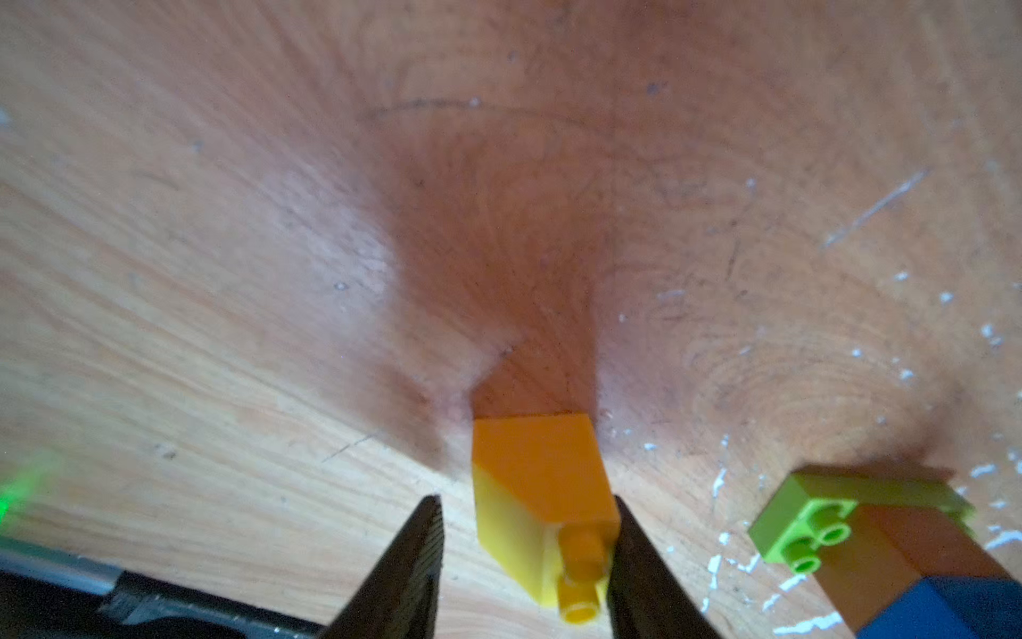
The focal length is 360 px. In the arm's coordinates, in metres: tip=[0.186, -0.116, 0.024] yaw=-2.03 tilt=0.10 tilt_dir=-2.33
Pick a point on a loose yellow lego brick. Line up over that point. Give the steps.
Loose yellow lego brick: at (538, 480)
Going straight down, the gripper lands at: (516, 511)
Error right in the image ≈ 0.005 m
Error up in the image ≈ 0.018 m
Image right, in the arm's axes = (cos(yaw), sin(yaw)) = (cos(-2.03), sin(-2.03)) = (-0.443, -0.896)
Image up, in the arm's axes = (-sin(yaw), cos(yaw)) = (0.896, -0.443)
Move = error right × image right + error up × image up = 0.005 × (-0.443, -0.896) + 0.018 × (0.896, -0.443) = (0.014, -0.012) m
Goal = tip + move = (0.186, -0.116) + (0.014, -0.012) = (0.200, -0.128) m
Distance to move = √(0.014² + (-0.012)²) = 0.018 m
Lined up before the move (within 0.02 m)? 0.018 < 0.02, so yes
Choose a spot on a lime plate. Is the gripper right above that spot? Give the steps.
Lime plate: at (789, 518)
Going straight down, the gripper lands at: (516, 511)
Error right in the image ≈ 0.089 m
Error up in the image ≈ -0.022 m
Image right, in the arm's axes = (cos(yaw), sin(yaw)) = (cos(-2.03), sin(-2.03)) = (-0.443, -0.896)
Image up, in the arm's axes = (-sin(yaw), cos(yaw)) = (0.896, -0.443)
Move = error right × image right + error up × image up = 0.089 × (-0.443, -0.896) + (-0.022) × (0.896, -0.443) = (-0.059, -0.070) m
Goal = tip + move = (0.186, -0.116) + (-0.059, -0.070) = (0.127, -0.186) m
Distance to move = √((-0.059)² + (-0.070)²) = 0.092 m
Lined up (within 0.02 m)? 0.092 ≥ 0.02, so no
